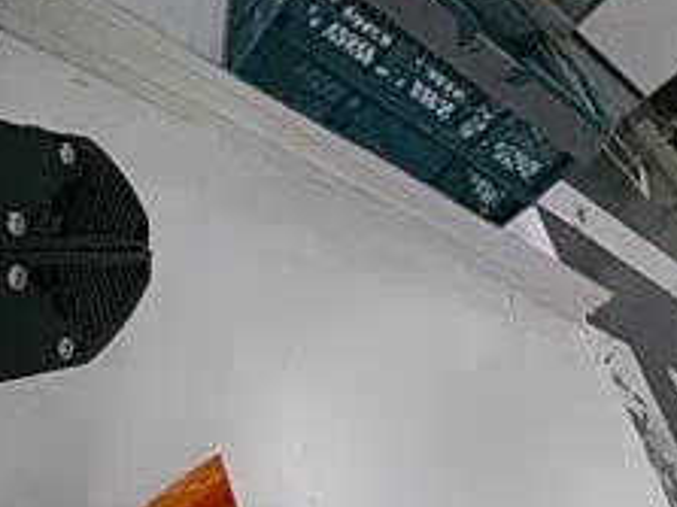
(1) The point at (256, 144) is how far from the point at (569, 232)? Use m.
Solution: Around 3.332 m.
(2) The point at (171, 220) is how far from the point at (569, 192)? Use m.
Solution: Around 4.000 m.
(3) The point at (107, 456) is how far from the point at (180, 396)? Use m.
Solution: Around 0.049 m.
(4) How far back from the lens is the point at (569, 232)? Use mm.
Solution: Depth: 3544 mm.
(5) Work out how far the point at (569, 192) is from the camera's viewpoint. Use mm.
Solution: Approximately 4063 mm.
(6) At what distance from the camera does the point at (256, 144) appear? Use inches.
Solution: Around 18.9 in.
